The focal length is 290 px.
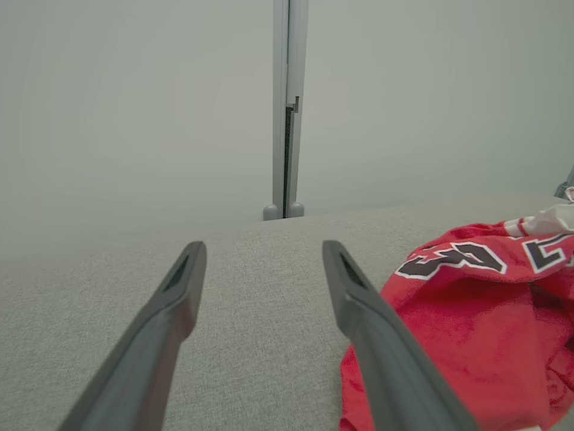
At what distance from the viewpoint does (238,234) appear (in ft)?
1.335

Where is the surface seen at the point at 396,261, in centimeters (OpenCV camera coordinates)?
(12.6, 5.3, 33.9)

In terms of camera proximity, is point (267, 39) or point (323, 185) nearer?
point (267, 39)

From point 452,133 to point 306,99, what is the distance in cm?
43.5

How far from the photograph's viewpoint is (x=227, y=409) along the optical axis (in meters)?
0.187

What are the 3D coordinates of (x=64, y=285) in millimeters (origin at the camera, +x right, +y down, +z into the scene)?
(-244, 77, 299)

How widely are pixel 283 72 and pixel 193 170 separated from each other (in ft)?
0.979

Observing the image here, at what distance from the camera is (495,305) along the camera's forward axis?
22.2 centimetres

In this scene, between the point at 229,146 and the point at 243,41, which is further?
the point at 229,146

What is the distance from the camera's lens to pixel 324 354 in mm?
228

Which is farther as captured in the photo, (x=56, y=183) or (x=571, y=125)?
(x=571, y=125)

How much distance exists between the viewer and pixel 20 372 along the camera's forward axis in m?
0.203

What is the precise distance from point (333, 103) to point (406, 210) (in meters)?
0.340

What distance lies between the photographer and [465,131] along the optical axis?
0.834 metres

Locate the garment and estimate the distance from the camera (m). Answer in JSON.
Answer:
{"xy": [492, 316], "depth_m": 0.217}

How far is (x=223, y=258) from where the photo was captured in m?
0.346

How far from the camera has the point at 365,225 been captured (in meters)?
0.432

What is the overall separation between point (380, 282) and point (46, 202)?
2.340 ft
